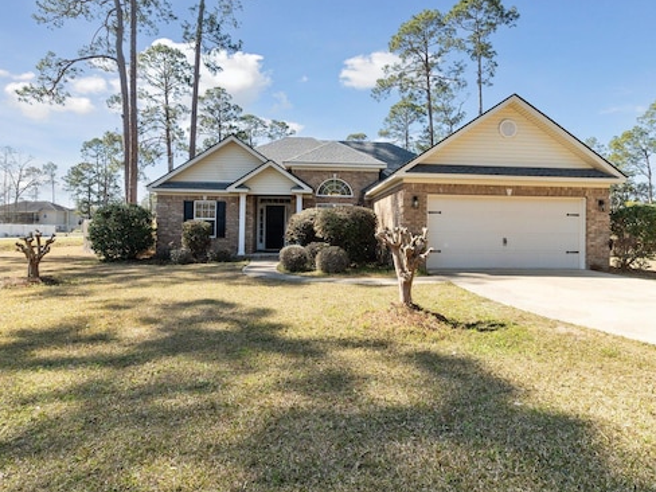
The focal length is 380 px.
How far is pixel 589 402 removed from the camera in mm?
3247

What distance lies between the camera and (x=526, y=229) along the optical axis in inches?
473

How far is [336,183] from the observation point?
60.5 feet

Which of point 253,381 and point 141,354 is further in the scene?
point 141,354

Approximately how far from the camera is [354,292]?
27.2 ft

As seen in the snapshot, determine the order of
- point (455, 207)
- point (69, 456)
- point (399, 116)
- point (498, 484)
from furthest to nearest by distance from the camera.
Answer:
point (399, 116) → point (455, 207) → point (69, 456) → point (498, 484)

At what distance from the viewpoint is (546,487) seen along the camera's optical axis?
7.27 ft

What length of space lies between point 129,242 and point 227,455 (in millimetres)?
14824

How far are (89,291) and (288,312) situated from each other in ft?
17.0

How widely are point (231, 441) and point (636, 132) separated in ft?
178

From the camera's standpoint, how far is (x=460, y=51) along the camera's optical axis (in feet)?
80.5

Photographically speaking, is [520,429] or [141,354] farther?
[141,354]

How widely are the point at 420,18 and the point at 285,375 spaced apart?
2642cm

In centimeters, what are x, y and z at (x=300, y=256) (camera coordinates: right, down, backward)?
(-81, 30, -1162)

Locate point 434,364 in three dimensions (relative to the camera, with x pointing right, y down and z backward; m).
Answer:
(1.19, 1.31, -4.19)

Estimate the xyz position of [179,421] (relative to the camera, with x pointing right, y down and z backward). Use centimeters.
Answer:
(-116, 138, -307)

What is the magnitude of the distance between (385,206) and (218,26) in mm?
15313

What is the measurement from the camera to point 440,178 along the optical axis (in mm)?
11582

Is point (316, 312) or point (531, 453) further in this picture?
point (316, 312)

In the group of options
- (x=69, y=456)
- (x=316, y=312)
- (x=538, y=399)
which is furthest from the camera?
(x=316, y=312)

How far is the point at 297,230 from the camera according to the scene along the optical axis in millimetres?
13552

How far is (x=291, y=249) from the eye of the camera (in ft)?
38.6

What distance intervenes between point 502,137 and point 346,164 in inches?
303
